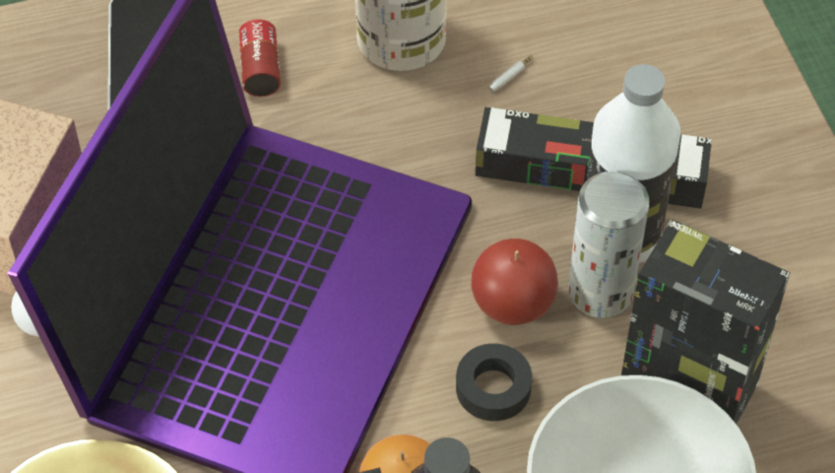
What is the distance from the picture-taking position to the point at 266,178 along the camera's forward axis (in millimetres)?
1616

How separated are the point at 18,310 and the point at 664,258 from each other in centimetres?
50.7

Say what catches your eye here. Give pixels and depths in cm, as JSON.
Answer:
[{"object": "box", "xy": [704, 316], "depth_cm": 138.3}]

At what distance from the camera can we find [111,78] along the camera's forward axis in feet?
5.522

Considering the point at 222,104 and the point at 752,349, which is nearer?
the point at 752,349

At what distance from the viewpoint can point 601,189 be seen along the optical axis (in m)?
1.461

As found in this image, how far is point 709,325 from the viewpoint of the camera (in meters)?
1.388

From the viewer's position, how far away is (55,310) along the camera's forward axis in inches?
55.23

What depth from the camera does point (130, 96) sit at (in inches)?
56.54

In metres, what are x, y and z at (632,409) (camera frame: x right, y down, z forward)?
(0.163, 0.131, 1.467)

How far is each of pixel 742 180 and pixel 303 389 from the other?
1.375ft

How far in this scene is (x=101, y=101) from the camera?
5.510 ft

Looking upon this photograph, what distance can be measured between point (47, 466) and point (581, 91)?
564 millimetres

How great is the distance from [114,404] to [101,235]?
0.463ft

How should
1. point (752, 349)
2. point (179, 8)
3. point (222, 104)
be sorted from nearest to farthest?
point (752, 349) < point (179, 8) < point (222, 104)

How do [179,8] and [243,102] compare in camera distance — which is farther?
[243,102]

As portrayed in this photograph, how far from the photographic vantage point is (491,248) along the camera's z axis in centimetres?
152.5

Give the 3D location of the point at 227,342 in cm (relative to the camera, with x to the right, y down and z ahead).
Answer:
(-14.9, 8.3, 152.6)
